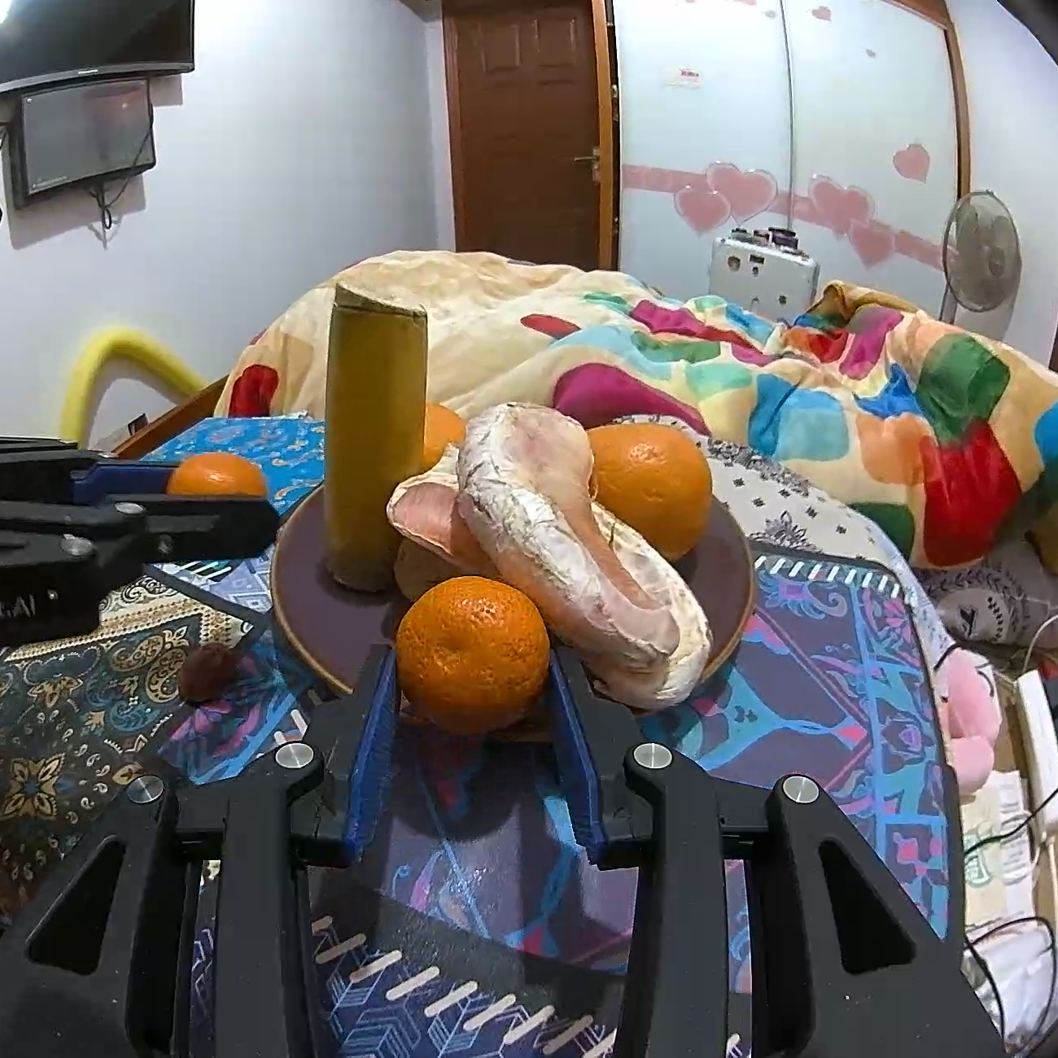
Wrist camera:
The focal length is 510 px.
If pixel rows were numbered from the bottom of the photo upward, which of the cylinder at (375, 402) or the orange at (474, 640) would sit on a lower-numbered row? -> the orange
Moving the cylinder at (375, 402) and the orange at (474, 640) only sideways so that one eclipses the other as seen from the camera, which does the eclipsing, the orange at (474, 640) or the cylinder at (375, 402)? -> the orange
